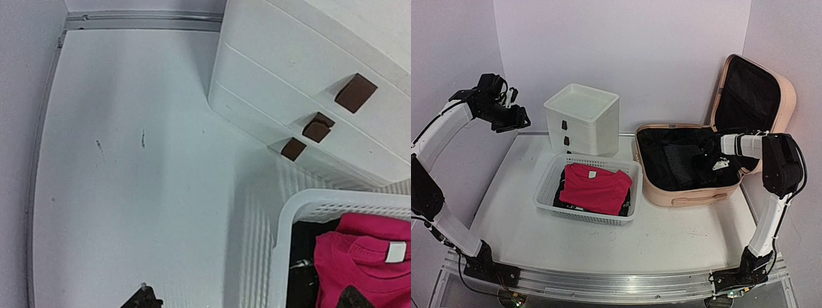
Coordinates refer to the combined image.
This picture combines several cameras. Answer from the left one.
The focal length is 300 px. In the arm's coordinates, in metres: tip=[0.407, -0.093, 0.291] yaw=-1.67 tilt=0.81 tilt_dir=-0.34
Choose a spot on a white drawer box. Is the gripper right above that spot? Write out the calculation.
White drawer box: pixel (373, 58)
Where the gripper would land: (196, 264)
Gap right in the picture ≈ 0.099 m
Gap up in the picture ≈ 0.144 m
Picture right, in the arm's axes = (cos(yaw), sin(yaw)) = (cos(-1.67), sin(-1.67)) = (-0.099, -0.995)
Picture up, in the arm's axes = (-sin(yaw), cos(yaw)) = (0.995, -0.099)
Move = gap right × picture right + gap up × picture up = 0.099 × (-0.099, -0.995) + 0.144 × (0.995, -0.099) = (0.133, -0.113) m
Target = tip + move = (0.407, -0.093) + (0.133, -0.113) = (0.540, -0.206) m
Distance to move = √(0.133² + (-0.113)²) = 0.175 m
Lined up (within 0.02 m)? 0.175 ≥ 0.02, so no
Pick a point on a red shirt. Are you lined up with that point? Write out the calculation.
Red shirt: pixel (391, 281)
Where the gripper would land: (196, 264)
Gap right in the picture ≈ 0.231 m
Gap up in the picture ≈ -0.032 m
Picture right, in the arm's axes = (cos(yaw), sin(yaw)) = (cos(-1.67), sin(-1.67)) = (-0.099, -0.995)
Picture up, in the arm's axes = (-sin(yaw), cos(yaw)) = (0.995, -0.099)
Move = gap right × picture right + gap up × picture up = 0.231 × (-0.099, -0.995) + (-0.032) × (0.995, -0.099) = (-0.055, -0.227) m
Target = tip + move = (0.407, -0.093) + (-0.055, -0.227) = (0.352, -0.320) m
Distance to move = √((-0.055)² + (-0.227)²) = 0.234 m
Lined up (within 0.02 m)? 0.234 ≥ 0.02, so no
